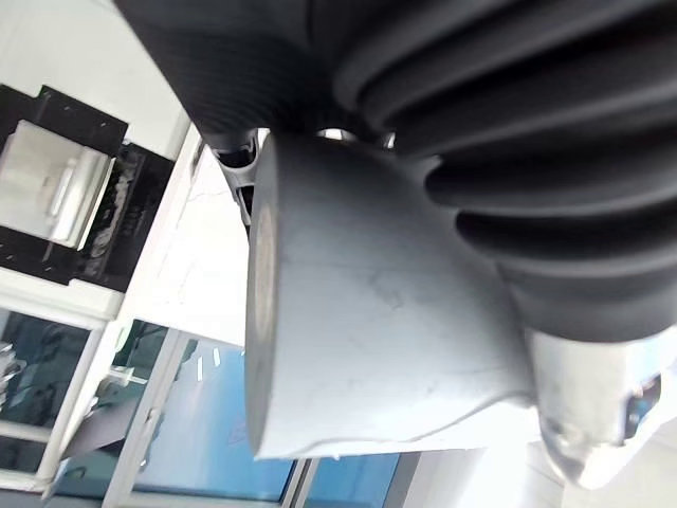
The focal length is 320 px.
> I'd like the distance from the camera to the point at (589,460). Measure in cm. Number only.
6.6
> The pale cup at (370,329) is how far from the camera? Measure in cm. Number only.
6.6
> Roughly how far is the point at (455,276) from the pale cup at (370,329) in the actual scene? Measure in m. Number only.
0.023
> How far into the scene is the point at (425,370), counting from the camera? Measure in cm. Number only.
7.1
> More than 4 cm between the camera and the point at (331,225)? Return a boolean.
true
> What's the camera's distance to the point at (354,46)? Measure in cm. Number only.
5.5
